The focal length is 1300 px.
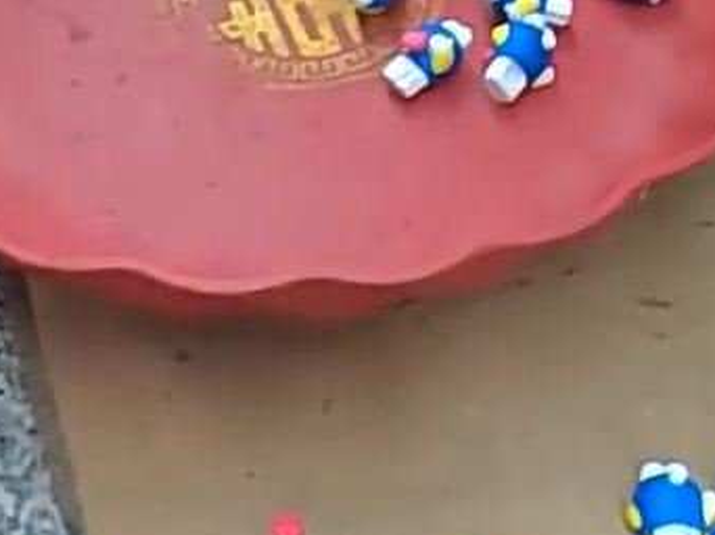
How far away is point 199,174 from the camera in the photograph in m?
0.299

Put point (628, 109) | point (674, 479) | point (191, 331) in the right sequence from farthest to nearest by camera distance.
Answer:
point (628, 109), point (191, 331), point (674, 479)

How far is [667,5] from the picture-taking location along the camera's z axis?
1.076 feet

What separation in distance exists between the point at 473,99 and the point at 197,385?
9.7 centimetres

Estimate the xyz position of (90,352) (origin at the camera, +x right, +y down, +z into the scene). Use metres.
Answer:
(-0.056, 0.018, 0.278)

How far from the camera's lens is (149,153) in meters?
0.305

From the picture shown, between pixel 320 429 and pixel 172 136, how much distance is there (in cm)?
8.2

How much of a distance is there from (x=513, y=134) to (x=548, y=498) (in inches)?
3.71

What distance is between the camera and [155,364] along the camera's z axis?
0.275 m

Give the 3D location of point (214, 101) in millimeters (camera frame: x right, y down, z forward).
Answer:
(-34, -39, 314)

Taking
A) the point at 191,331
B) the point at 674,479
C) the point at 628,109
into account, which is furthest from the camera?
the point at 628,109

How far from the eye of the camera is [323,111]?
0.315 meters

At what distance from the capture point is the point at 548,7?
318 mm

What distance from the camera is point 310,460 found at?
10.35 inches

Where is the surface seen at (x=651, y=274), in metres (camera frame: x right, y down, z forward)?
(0.065, 0.002, 0.286)

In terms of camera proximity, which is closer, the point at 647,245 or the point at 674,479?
the point at 674,479

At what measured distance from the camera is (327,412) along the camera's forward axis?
269 mm

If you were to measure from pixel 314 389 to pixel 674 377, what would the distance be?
0.077 m

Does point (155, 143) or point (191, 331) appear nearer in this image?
point (191, 331)

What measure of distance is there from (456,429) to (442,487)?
0.013m

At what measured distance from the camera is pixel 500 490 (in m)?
0.259

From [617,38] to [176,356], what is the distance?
0.457 ft
